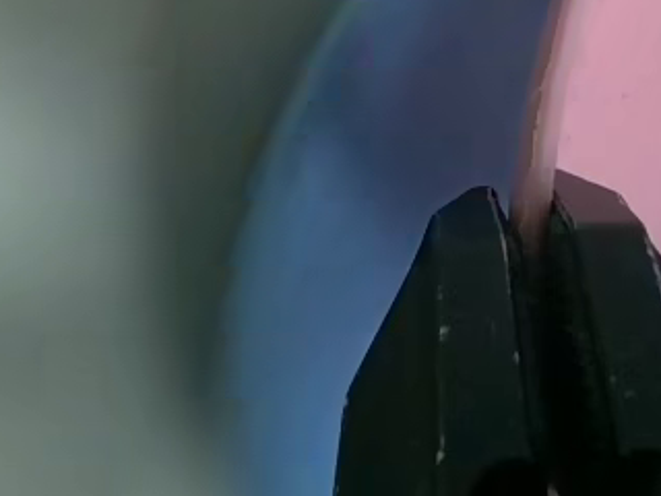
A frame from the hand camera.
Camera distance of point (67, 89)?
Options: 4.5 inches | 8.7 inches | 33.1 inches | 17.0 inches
4.5 inches
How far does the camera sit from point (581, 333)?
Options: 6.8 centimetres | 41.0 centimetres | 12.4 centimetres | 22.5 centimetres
6.8 centimetres
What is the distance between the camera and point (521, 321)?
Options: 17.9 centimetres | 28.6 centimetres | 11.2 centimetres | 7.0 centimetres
7.0 centimetres
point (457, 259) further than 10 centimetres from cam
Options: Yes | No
No
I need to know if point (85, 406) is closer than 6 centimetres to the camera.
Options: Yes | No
No
